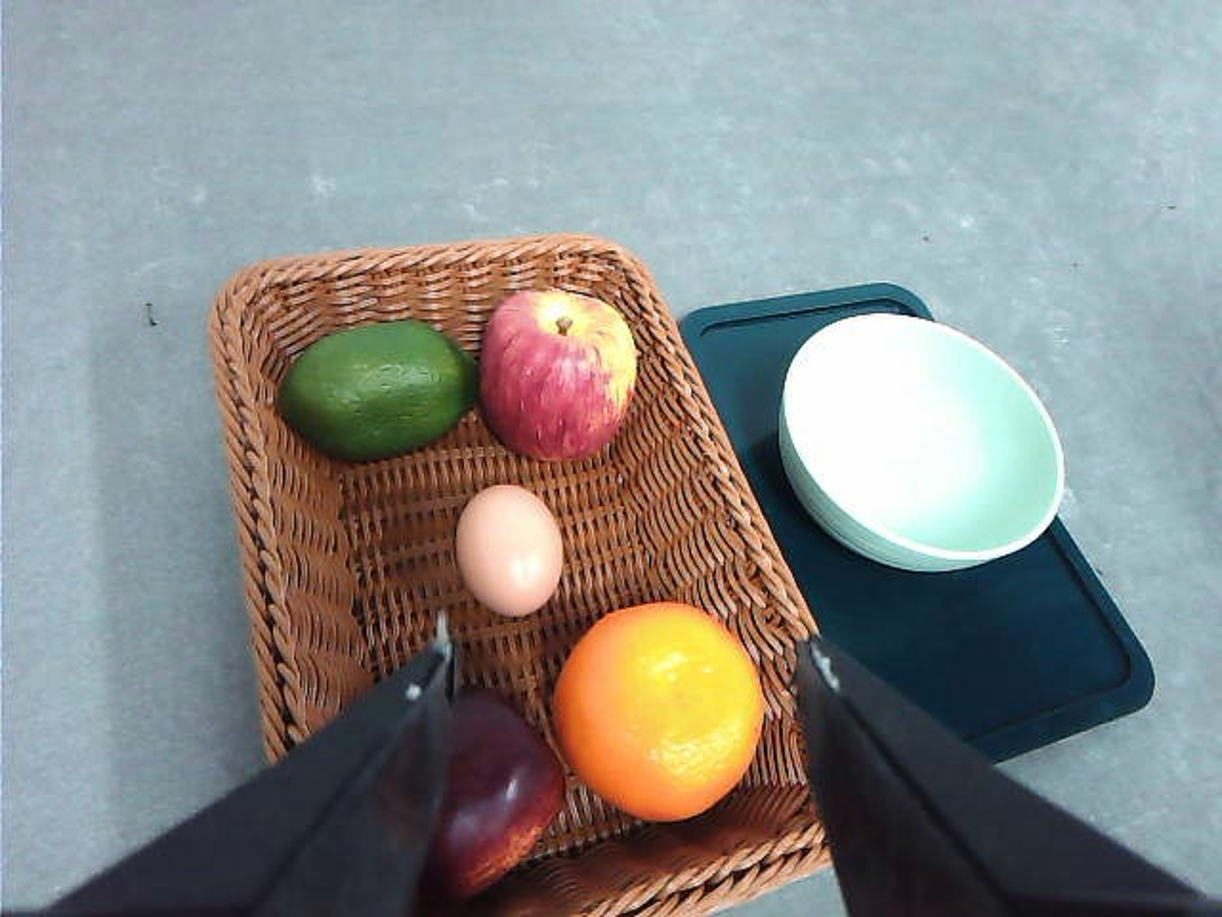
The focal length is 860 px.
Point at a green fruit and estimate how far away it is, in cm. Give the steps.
Pixel: (371, 392)
Edges: (281, 415), (474, 366)
Span in pixels = √((474 - 281)² + (415 - 366)²) = 199 px
Actual span ≈ 8.2 cm
Distance from the camera = focal length · actual span / span in pixels = 860 · 8.2 / 199 = 35.4 cm
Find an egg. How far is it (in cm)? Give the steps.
Pixel: (506, 543)
Edges: (509, 486), (509, 616)
Span in pixels = 616 - 486 = 130 px
Actual span ≈ 5.4 cm
Distance from the camera = focal length · actual span / span in pixels = 860 · 5.4 / 130 = 35.7 cm
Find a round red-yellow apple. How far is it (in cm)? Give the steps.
Pixel: (558, 362)
Edges: (558, 291), (558, 459)
Span in pixels = 459 - 291 = 168 px
Actual span ≈ 7.5 cm
Distance from the camera = focal length · actual span / span in pixels = 860 · 7.5 / 168 = 38.4 cm
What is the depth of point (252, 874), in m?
0.07
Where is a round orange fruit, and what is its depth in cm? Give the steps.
Pixel: (659, 698)
Edges: (585, 635), (735, 785)
Span in pixels = √((735 - 585)² + (785 - 635)²) = 212 px
Actual span ≈ 7.5 cm
Distance from the camera = focal length · actual span / span in pixels = 860 · 7.5 / 212 = 30.4 cm
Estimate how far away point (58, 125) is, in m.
0.49
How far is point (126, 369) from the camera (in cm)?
41.2
